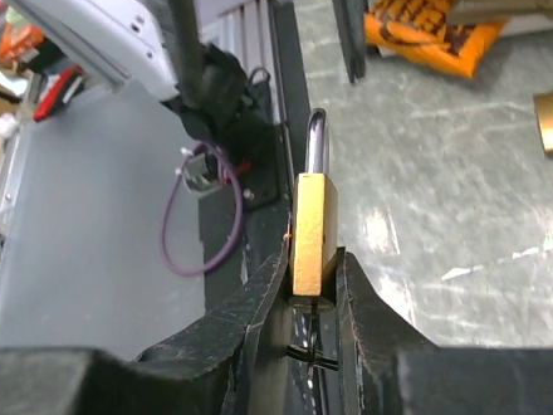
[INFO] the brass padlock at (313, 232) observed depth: 4.8 inches
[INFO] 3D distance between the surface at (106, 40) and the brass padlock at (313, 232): 17.0 inches
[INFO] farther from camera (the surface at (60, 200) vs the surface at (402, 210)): the surface at (60, 200)
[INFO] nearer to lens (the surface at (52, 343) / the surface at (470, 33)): the surface at (470, 33)
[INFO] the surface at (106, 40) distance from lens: 19.1 inches
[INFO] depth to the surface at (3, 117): 38.9 inches
